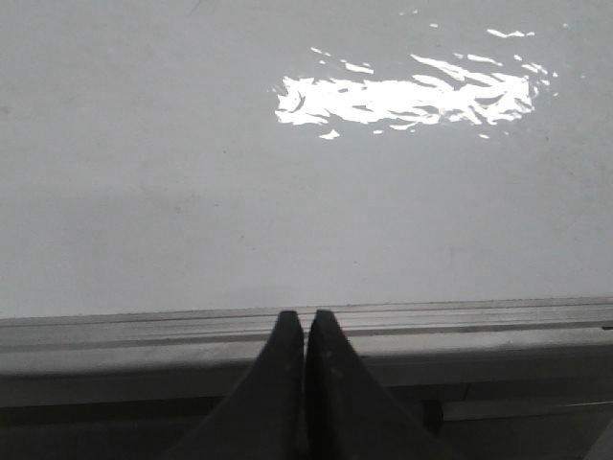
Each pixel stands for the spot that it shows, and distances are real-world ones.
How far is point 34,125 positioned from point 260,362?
0.597 feet

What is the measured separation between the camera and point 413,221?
232 millimetres

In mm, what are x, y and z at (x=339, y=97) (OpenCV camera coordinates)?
(16, -55, 230)

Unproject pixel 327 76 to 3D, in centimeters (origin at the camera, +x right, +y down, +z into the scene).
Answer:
(1.0, -6.5, 23.0)

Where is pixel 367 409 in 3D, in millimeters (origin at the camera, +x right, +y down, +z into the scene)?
(9, 31, 73)

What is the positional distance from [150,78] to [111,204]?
0.06m

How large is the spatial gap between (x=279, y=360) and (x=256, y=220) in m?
0.14

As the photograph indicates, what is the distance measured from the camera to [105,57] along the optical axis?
0.714ft

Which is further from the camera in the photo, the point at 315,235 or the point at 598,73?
the point at 598,73

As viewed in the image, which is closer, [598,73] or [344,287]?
[344,287]

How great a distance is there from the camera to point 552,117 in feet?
0.82

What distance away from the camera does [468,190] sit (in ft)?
0.78

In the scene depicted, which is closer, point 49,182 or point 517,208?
point 49,182

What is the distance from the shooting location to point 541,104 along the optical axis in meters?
0.25

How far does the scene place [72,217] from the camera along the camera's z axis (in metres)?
0.21

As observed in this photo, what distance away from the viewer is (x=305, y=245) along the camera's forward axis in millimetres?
222

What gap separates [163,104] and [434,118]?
13.2 cm

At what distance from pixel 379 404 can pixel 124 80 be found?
194 millimetres

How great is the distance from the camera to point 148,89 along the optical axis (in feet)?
0.72

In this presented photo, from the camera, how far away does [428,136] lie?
0.781 feet

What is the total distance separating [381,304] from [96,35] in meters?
0.18
